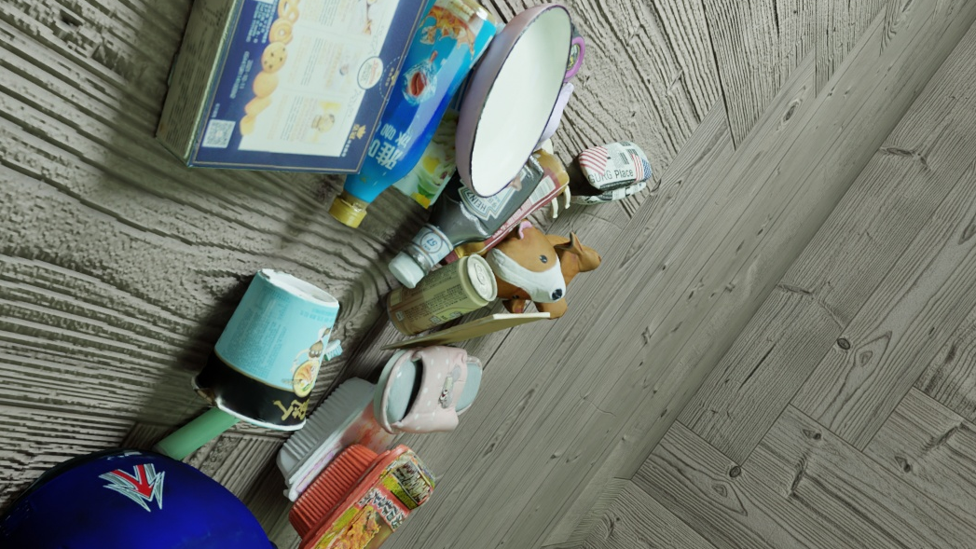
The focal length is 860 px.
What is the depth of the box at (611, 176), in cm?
118.0
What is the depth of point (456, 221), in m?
0.893
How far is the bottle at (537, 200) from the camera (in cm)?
97.7
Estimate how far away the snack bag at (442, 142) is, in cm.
83.5
